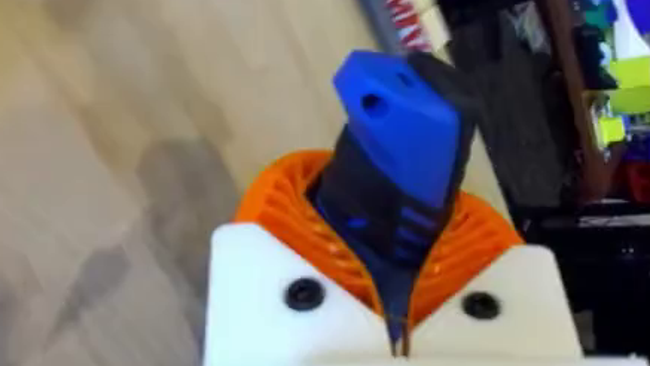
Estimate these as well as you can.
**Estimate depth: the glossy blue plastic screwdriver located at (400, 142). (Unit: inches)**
Roughly 6.0 in.

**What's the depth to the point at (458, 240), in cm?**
Roughly 15.7 cm.

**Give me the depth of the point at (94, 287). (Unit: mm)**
Roughly 220 mm.

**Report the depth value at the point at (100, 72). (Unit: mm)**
Roughly 230 mm.

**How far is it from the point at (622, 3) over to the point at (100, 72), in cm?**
Roughly 149.9 cm.

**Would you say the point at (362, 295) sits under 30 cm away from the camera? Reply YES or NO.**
YES.

